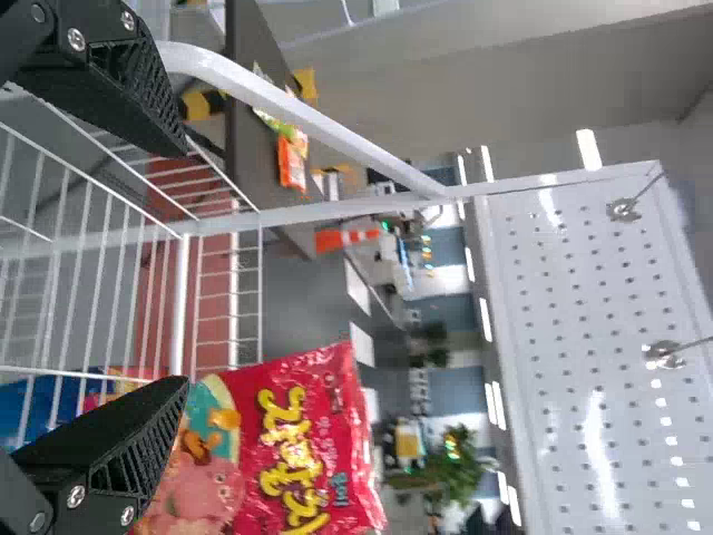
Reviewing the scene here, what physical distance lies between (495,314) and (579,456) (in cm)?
13.9

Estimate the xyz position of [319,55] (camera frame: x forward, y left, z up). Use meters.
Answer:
(2.002, 0.194, 0.963)

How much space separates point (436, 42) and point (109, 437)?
2060 millimetres

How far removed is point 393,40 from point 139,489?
210.7 cm

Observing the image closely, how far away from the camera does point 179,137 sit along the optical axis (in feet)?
0.455

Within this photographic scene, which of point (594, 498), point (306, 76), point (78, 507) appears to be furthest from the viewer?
point (306, 76)

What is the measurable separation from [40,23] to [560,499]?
436 millimetres

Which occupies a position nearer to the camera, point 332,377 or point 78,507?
point 78,507

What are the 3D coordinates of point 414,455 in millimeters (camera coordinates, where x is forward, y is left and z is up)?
(6445, -788, -2812)

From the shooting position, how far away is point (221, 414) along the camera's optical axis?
0.376m

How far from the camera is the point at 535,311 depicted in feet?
1.357

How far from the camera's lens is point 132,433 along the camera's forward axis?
0.112 meters

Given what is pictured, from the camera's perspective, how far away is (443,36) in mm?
1865

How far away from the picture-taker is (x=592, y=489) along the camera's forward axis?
365 millimetres

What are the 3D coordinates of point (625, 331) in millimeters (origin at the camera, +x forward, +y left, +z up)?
(397, -241, -61)

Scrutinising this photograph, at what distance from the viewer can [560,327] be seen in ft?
1.335

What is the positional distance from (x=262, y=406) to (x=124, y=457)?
292 millimetres

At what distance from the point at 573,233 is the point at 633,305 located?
86 mm

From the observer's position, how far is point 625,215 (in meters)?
0.429

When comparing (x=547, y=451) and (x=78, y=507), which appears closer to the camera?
(x=78, y=507)

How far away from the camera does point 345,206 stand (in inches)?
19.70

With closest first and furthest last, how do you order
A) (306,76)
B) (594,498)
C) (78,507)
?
(78,507), (594,498), (306,76)

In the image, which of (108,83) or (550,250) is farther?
(550,250)
